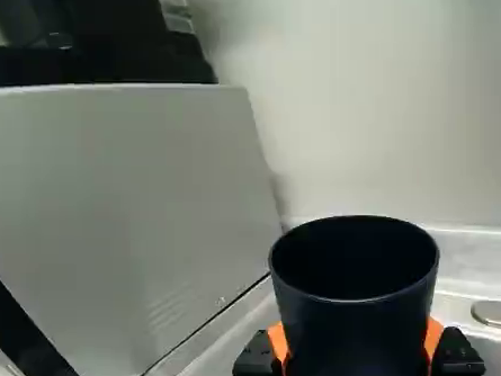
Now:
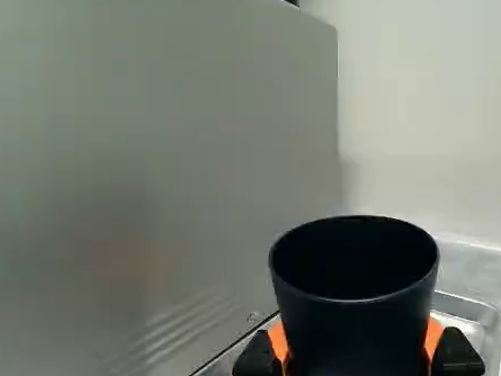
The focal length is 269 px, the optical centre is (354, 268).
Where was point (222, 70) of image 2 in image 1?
[168, 144]
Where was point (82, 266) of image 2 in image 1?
[105, 276]
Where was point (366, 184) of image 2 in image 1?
[299, 191]
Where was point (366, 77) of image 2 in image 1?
[282, 112]
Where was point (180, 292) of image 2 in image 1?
[165, 287]
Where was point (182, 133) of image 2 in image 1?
[150, 188]
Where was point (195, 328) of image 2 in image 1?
[179, 310]
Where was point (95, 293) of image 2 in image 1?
[114, 291]
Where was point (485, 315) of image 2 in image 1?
hidden
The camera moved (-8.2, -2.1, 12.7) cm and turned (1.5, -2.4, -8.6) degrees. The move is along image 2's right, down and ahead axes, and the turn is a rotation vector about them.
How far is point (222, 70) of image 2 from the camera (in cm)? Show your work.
In image 1: (168, 144)
Lens distortion: small
With the camera's turn undone = (168, 144) rotated by (-1.5, 2.4, 8.6) degrees = (205, 131)
Parallax in y = 131 - 70 = 61 px
Pixels from centre = 131 - 268 = -137 px
Depth = (focal length * move down - pixels from centre * move ahead) / parallax = (269 * (-2.1) - (-137) * 12.7) / 61 = (-564.9 - (-1739.9)) / 61 = 1175 / 61 = 19.3 cm
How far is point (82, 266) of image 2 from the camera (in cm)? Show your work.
In image 1: (105, 276)
Lens distortion: small
With the camera's turn undone = (105, 276) rotated by (-1.5, 2.4, 8.6) degrees = (126, 247)
Parallax in x = 126 - 82 = 44 px
Pixels from centre = 126 - 354 = -228 px
Depth = (focal length * move right - pixels from centre * move ahead) / parallax = (269 * (-8.2) - (-228) * 12.7) / 44 = (-2205.8 - (-2895.6)) / 44 = 689.8 / 44 = 15.7 cm
